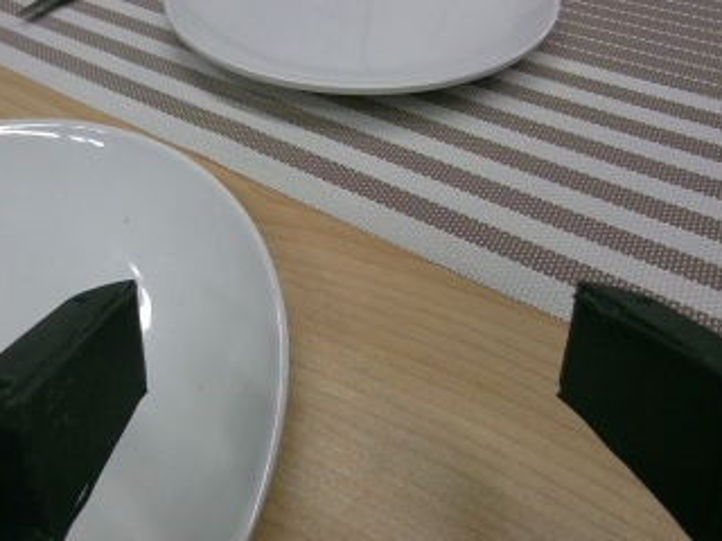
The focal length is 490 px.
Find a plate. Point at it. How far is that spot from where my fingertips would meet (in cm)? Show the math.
Where the fingertips would meet: at (348, 307), depth ≈ 11.2 cm
Plate: at (319, 46), depth ≈ 24.3 cm
Ahead = object depth - fingertip depth = 24.3 - 11.2 = 13.1 cm
Right of the fingertips ≈ -0.4 cm
Down from the fingertips ≈ -12.0 cm
Distance = √(ahead² + right² + down²) = √(13.1² + (-0.4)² + (-12.0)²) = 17.8 cm
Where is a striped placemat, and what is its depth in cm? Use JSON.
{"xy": [592, 165], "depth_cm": 19.3}
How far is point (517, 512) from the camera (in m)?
0.121
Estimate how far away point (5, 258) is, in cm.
16.3
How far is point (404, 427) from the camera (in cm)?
13.4
